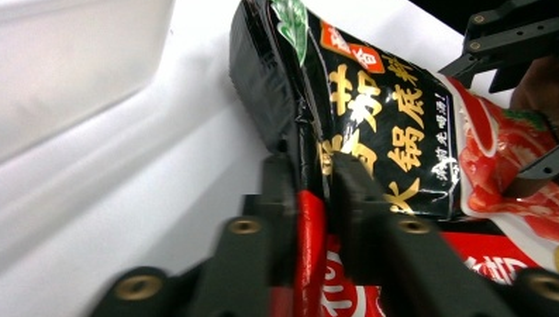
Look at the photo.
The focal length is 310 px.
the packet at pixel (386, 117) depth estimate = 0.105 metres
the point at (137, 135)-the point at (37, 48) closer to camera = the point at (37, 48)
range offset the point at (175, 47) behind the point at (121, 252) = 0.063 metres
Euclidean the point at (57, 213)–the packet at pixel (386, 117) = 0.109 metres
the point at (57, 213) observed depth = 0.093 metres
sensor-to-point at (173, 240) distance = 0.102 metres
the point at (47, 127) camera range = 0.098 metres
